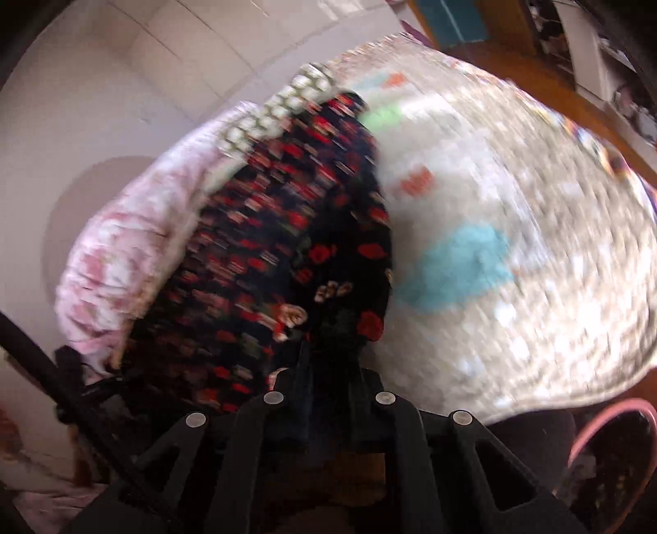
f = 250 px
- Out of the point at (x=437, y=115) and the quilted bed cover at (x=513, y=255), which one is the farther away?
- The point at (x=437, y=115)
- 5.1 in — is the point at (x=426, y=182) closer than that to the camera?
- No
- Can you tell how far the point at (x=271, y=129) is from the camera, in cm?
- 63.3 cm
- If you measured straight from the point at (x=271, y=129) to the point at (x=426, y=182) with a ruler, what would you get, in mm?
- 605 mm
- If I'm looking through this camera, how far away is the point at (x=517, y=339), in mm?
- 116 mm
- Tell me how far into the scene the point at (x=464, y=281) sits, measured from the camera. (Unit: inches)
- 6.0 in
